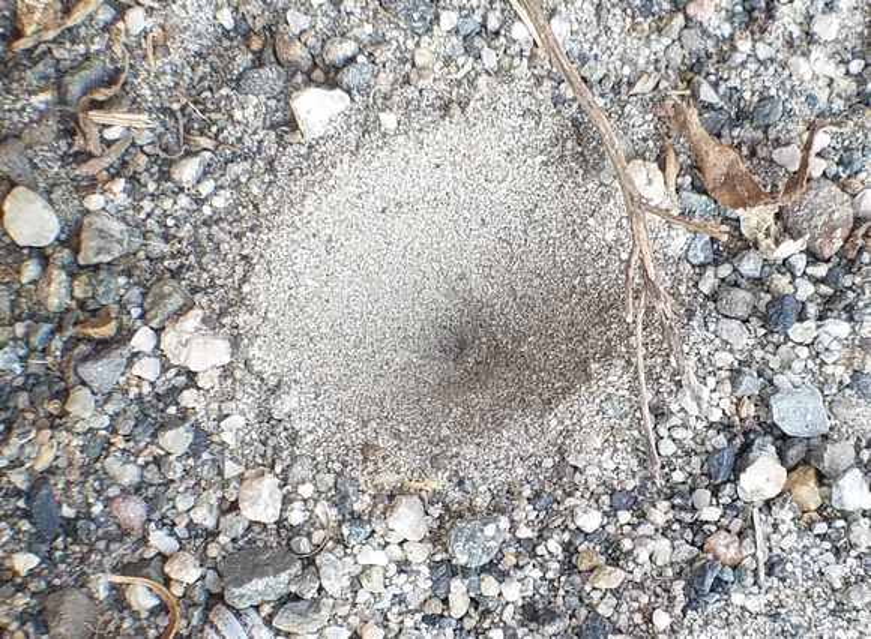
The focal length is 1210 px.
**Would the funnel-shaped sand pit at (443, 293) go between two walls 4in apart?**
Yes.

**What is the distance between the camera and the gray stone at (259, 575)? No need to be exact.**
~5in.

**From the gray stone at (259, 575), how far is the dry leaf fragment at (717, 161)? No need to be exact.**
~3in.

